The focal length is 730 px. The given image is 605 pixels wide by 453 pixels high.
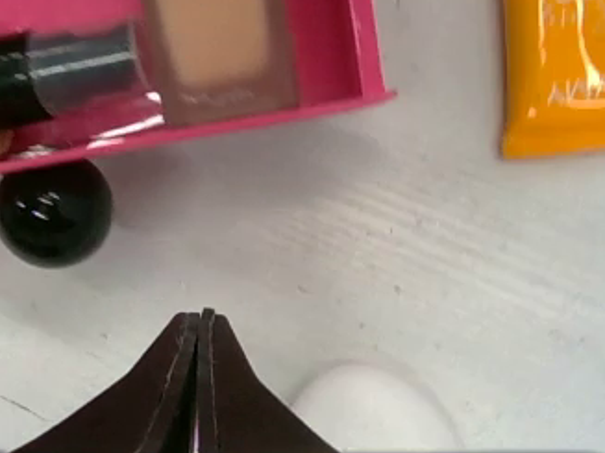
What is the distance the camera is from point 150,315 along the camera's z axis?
0.751 ft

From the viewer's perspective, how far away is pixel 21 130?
17.8 cm

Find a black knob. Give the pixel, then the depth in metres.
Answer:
(54, 209), 0.172 metres

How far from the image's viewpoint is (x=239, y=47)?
16.4cm

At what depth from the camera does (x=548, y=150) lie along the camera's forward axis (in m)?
0.222

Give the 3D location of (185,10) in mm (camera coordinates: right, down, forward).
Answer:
(-26, -49, 162)

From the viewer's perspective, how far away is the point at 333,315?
0.746 ft

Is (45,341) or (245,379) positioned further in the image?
(45,341)

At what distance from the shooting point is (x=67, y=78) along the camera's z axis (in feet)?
0.531

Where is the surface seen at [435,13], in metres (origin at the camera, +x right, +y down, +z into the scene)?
(0.041, -0.066, 0.233)

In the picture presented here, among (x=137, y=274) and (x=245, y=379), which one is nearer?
(x=245, y=379)

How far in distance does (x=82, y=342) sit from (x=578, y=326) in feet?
0.506

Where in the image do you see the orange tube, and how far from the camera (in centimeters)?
(572,2), 21.5 centimeters

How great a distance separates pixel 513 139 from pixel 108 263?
0.430ft

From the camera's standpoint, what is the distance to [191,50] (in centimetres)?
16.4

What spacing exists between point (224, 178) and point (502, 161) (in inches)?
3.38

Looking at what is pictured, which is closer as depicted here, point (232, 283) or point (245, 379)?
point (245, 379)

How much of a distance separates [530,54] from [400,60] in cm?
3.8

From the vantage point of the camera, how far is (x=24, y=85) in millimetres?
159
